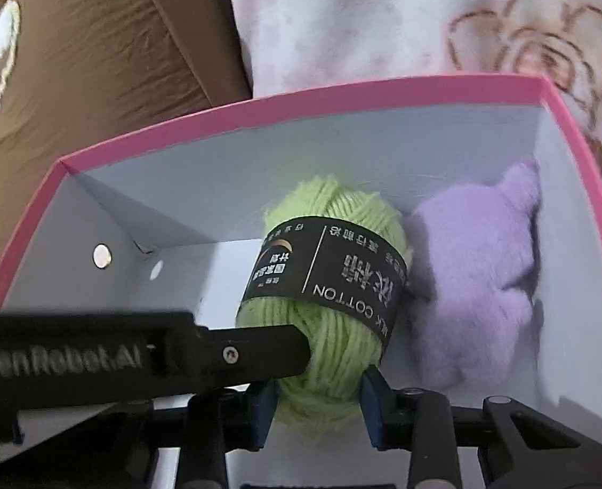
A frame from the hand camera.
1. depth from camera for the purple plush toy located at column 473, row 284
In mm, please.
166 mm
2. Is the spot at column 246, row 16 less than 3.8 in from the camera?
nope
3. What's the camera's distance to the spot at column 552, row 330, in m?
0.147 m
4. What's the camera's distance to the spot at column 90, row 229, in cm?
24.9 cm
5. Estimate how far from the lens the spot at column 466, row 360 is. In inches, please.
6.3 in
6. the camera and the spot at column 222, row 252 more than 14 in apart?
nope
